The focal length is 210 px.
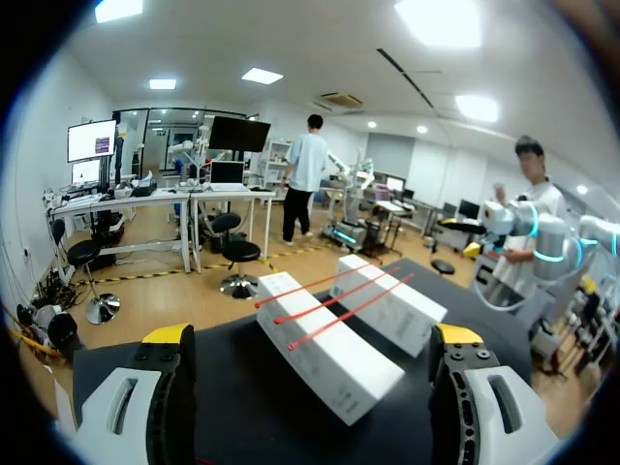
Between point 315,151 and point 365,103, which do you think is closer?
point 315,151

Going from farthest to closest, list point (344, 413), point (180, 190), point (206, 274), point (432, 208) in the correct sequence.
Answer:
point (432, 208) > point (206, 274) > point (180, 190) > point (344, 413)

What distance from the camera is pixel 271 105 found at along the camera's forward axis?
13.416 feet

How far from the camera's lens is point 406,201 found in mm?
4808

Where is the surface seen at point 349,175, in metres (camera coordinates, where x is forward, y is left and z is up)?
(2.875, -0.502, 0.934)

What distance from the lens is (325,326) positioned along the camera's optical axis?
0.888 ft

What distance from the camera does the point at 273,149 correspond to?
4.391m

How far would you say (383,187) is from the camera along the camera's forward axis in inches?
101.85

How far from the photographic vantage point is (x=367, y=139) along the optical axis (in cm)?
575.1

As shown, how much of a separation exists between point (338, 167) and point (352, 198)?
532 millimetres

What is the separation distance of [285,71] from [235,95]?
1.935 metres

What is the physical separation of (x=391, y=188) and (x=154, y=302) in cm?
561.1

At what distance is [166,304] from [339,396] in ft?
5.210

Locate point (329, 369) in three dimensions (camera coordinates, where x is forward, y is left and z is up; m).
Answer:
(0.227, -0.019, -0.168)

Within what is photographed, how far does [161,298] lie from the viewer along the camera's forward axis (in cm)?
126.4

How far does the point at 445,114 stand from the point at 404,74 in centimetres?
145.4

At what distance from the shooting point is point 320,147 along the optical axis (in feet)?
7.821

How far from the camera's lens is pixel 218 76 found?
254.6cm

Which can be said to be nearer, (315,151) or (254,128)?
(254,128)

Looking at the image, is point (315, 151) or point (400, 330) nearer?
point (400, 330)

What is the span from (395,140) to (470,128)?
270.1 centimetres

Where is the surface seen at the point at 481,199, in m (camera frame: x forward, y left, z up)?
(3.500, -3.840, 0.935)

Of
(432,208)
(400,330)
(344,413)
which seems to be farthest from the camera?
(432,208)
